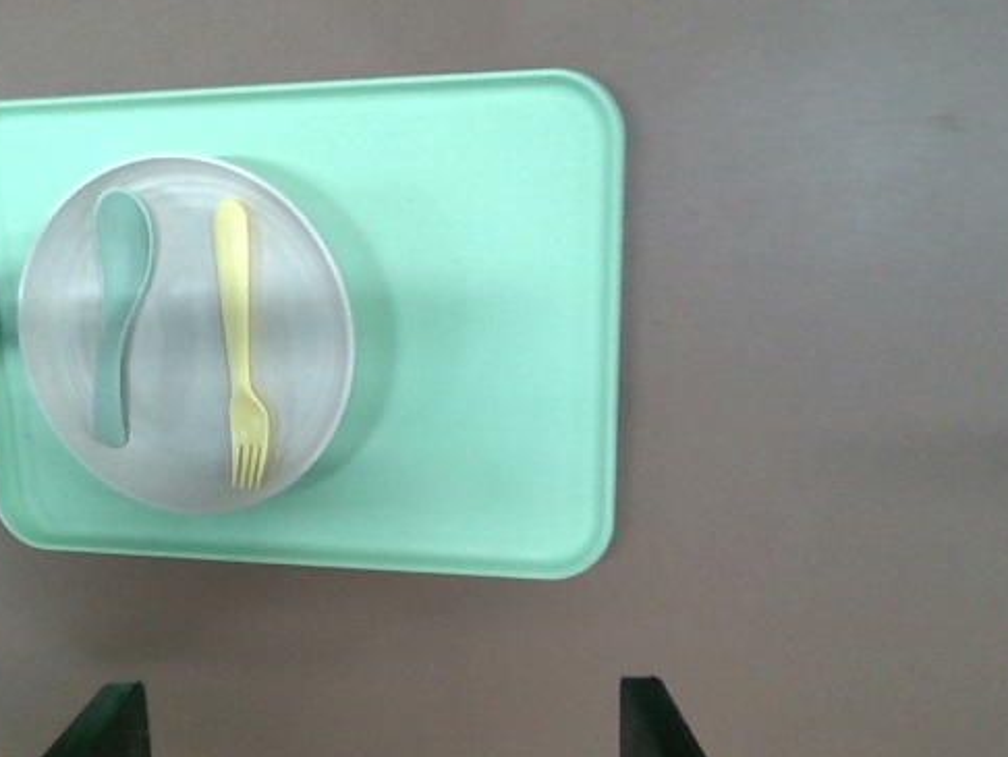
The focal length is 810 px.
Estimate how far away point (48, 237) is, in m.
0.447
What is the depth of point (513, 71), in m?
0.398
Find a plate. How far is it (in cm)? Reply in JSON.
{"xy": [299, 347], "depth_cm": 44.9}
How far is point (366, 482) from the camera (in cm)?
45.9
